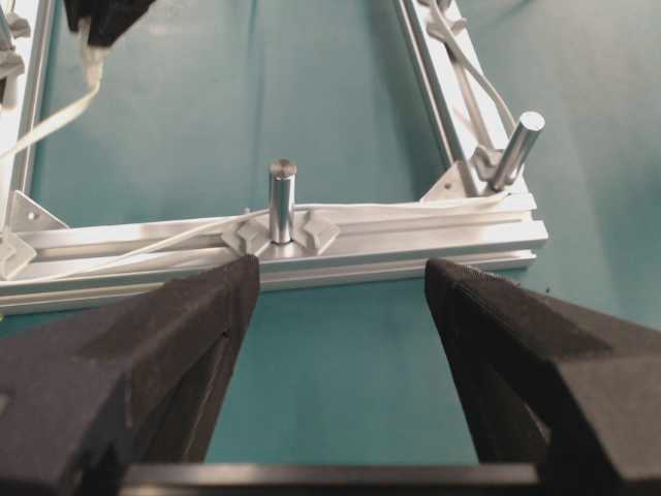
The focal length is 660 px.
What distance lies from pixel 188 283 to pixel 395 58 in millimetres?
360

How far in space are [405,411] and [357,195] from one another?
132 mm

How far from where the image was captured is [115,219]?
36.7 cm

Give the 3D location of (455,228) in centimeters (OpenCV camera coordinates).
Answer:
(7.3, -0.8, 34.9)

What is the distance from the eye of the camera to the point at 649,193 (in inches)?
15.99

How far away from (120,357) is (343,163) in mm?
316

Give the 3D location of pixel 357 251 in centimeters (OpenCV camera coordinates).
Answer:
(2.0, 0.4, 33.3)

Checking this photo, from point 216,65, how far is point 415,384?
0.823 feet

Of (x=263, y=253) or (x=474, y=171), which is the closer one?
(x=263, y=253)

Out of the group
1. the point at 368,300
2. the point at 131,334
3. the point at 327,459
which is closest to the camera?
the point at 131,334

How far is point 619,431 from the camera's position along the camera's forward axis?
8.5 cm

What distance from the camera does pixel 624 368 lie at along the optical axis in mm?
91

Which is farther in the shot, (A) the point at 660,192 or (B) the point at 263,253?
(A) the point at 660,192

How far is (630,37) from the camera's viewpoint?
490mm

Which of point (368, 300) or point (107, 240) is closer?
point (107, 240)

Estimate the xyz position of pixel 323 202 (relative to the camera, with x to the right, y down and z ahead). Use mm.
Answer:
(3, -25, 384)

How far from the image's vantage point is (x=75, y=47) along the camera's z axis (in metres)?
0.441

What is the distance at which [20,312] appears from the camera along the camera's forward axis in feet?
1.081

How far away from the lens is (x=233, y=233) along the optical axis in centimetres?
33.3

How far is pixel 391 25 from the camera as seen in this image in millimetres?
477

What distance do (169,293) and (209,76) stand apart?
33.3 centimetres

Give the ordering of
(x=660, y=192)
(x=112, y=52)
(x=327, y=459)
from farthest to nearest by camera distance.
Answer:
(x=112, y=52), (x=660, y=192), (x=327, y=459)

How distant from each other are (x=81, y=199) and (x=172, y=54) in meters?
0.131
